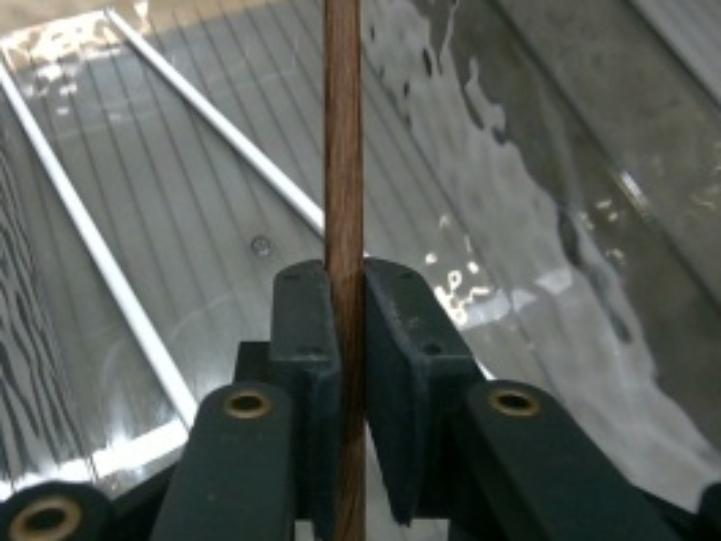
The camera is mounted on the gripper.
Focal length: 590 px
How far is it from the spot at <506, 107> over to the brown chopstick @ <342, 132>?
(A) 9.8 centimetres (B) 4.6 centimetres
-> A
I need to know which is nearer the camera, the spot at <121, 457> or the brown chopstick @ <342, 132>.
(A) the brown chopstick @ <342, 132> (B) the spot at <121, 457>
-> A
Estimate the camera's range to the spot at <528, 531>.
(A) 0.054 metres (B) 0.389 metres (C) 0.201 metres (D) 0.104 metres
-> A
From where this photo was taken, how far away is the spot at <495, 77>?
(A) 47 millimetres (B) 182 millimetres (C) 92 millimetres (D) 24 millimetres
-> B
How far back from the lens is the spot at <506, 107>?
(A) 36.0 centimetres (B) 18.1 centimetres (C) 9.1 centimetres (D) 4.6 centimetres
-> B
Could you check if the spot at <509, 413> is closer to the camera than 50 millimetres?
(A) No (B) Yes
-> A
